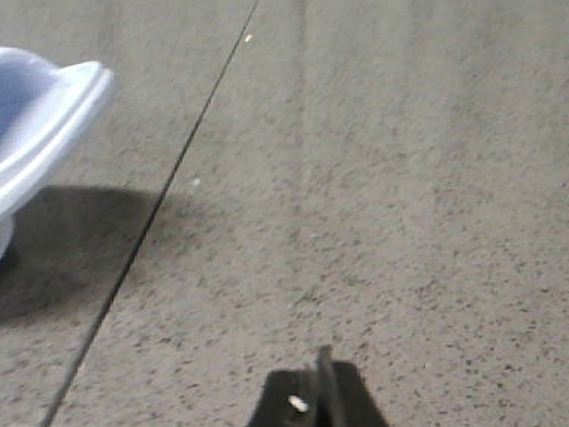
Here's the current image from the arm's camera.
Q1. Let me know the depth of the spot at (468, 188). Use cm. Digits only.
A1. 39.0

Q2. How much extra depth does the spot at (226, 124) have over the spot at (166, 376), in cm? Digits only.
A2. 16.8

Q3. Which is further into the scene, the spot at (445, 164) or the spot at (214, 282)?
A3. spot at (445, 164)

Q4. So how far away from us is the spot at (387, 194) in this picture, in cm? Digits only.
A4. 38.6

